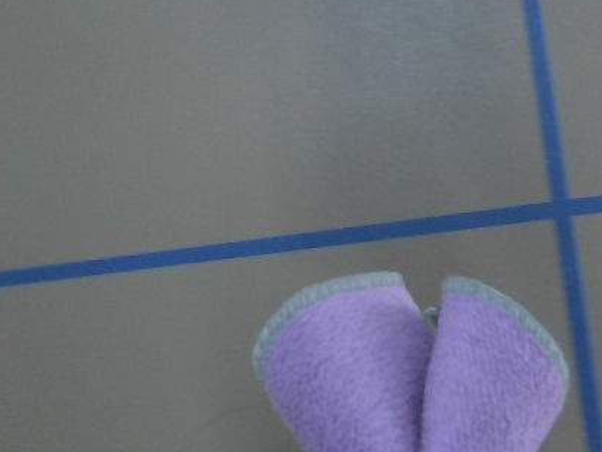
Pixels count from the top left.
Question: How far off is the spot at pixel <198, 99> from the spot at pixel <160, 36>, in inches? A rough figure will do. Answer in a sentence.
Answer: In the real scene, the spot at pixel <160, 36> and the spot at pixel <198, 99> are separated by 2 inches, point to point.

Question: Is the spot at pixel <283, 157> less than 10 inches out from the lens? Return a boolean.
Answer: False

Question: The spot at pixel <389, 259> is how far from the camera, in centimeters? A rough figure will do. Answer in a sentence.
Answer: The camera sees the spot at pixel <389, 259> at a depth of 40 centimeters.

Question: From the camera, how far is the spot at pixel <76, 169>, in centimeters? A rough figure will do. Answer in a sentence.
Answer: Measured from the camera, the spot at pixel <76, 169> is 45 centimeters away.

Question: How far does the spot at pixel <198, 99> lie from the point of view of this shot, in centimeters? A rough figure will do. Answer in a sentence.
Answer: The estimated depth of the spot at pixel <198, 99> from the camera is 44 centimeters.

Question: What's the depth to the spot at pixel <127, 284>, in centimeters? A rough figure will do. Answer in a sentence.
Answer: Along the camera's viewing axis, the spot at pixel <127, 284> is 43 centimeters out.

